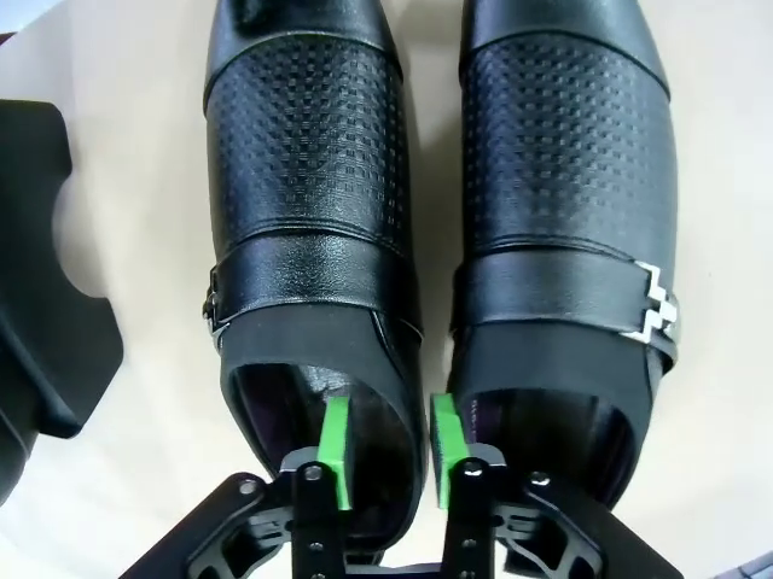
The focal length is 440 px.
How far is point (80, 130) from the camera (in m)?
0.190
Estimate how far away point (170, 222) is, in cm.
20.9
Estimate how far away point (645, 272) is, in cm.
12.3
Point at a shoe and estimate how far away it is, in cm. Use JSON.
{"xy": [312, 306], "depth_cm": 12.4}
